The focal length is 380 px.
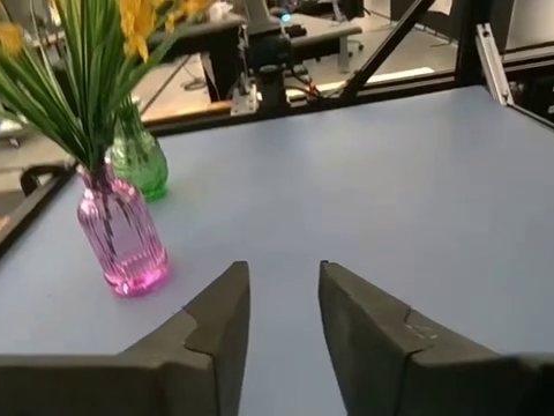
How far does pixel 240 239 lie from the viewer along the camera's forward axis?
0.406m

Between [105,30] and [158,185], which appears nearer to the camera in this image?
[105,30]

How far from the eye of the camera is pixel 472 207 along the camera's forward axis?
0.405 m

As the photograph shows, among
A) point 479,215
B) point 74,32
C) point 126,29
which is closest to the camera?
point 126,29

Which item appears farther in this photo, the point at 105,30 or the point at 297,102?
the point at 297,102

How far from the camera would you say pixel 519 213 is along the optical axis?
387mm

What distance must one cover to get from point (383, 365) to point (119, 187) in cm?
30.9

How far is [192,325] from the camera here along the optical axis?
66 mm

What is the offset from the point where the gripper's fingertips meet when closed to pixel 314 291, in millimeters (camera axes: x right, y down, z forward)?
(30, 53, 221)

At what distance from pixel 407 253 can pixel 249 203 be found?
0.636 feet

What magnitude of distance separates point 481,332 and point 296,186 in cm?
26.6

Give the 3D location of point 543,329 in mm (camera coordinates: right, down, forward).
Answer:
(188, 87, 275)

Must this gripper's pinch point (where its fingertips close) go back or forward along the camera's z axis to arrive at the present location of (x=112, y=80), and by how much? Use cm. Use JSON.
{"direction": "forward", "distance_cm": 14.5}

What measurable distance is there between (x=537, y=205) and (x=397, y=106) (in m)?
0.329

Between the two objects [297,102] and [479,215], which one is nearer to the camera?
[479,215]

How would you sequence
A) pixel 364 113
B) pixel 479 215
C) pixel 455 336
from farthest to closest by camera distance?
pixel 364 113 → pixel 479 215 → pixel 455 336

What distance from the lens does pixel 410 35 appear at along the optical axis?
0.936 meters

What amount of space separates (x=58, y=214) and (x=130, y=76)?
33.4 centimetres

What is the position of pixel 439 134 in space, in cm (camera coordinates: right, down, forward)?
(23.3, -10.6, 55.7)

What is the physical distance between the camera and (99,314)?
335mm

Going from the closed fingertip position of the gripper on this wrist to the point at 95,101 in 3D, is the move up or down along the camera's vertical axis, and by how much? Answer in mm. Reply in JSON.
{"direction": "up", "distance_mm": 96}

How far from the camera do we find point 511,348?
0.266 m

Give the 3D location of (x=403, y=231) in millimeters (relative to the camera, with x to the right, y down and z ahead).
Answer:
(126, 24, 384)

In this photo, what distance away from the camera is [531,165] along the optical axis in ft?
1.509

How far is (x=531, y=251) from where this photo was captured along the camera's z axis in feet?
1.122

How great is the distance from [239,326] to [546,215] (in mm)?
405

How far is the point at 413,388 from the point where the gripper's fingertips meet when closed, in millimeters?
56
